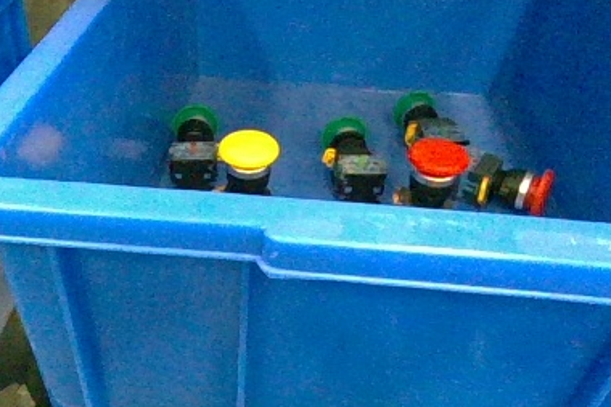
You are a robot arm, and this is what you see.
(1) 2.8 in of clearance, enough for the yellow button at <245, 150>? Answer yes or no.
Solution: Yes
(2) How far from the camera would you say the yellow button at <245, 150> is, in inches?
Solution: Roughly 17.4 in
